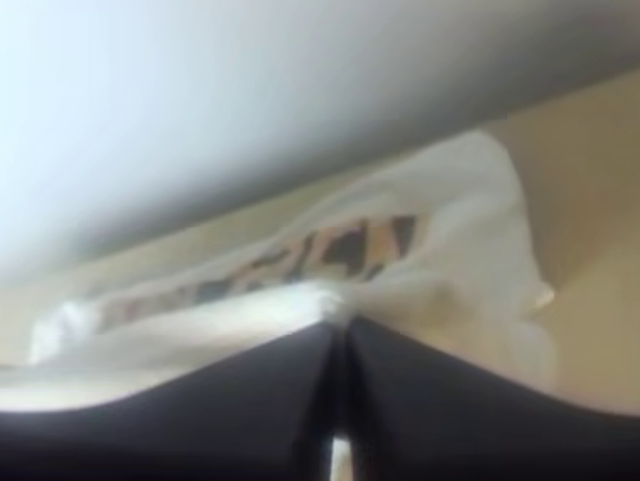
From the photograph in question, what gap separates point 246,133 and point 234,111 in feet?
0.13

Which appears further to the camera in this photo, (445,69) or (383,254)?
(445,69)

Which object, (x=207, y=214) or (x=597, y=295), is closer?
(x=597, y=295)

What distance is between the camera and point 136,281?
65.7 cm

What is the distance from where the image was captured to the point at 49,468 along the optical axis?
0.04 meters

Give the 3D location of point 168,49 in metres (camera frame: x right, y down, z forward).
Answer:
(-0.196, -0.240, 0.692)

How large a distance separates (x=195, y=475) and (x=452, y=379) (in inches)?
1.42

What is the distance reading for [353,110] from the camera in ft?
2.44

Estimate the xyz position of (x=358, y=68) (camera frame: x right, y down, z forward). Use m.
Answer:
(0.047, -0.212, 0.691)

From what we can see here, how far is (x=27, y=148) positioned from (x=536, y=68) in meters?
0.79

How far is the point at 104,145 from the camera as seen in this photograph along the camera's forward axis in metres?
0.84

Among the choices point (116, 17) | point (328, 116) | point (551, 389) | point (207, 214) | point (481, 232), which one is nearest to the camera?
point (551, 389)

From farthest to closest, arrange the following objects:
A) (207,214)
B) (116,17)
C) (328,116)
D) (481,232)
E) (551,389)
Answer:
(207,214)
(328,116)
(116,17)
(481,232)
(551,389)

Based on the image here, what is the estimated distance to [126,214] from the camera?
3.191 feet

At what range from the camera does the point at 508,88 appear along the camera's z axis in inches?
27.15

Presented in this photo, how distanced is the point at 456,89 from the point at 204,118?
1.131 feet

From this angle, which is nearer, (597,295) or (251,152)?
(597,295)

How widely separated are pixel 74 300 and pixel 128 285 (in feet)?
0.33

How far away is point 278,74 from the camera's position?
0.71 meters

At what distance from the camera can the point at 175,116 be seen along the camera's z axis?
0.78 meters

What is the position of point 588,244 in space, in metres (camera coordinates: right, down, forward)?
(0.194, 0.006, 0.387)

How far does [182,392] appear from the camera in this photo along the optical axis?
0.06 metres

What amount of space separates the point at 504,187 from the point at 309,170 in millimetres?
435
